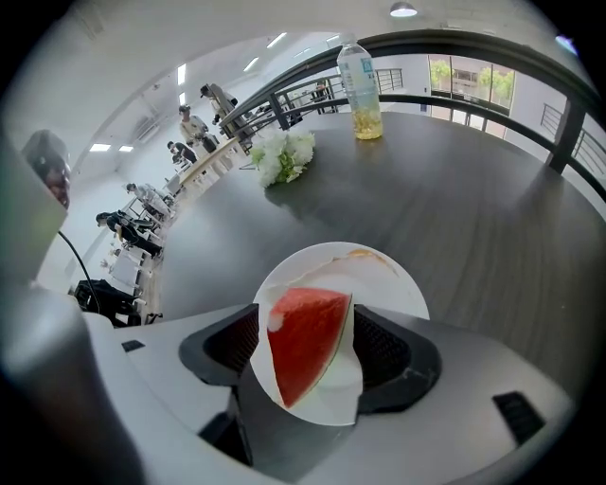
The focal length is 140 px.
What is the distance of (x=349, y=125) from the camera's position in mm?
338

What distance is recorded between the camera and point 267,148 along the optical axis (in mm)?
237

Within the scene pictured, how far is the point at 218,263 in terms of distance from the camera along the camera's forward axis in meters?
0.209

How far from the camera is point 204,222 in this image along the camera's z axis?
12.37 inches

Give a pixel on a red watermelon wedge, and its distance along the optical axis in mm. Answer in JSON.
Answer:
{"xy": [301, 344], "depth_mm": 79}

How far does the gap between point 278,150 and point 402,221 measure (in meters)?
0.232

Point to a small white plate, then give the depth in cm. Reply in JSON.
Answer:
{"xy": [384, 277], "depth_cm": 11.4}

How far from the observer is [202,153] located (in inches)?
66.32

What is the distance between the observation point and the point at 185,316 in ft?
0.569

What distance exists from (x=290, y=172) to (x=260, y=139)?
87 millimetres

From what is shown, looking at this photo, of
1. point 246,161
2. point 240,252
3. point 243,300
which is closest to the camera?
point 243,300

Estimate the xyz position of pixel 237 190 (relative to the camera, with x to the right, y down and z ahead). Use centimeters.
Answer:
(-16.7, -11.8, 33.4)

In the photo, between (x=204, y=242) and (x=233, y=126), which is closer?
(x=204, y=242)

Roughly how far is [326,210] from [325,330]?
5.56 inches

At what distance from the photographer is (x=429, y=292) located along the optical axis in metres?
0.093

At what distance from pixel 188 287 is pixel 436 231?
0.364 metres

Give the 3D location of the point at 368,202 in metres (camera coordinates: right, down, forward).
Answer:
(0.082, -0.044, 0.168)

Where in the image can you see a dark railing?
(530,58)

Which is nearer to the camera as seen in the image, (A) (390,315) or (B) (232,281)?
(A) (390,315)

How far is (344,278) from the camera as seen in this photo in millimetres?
131
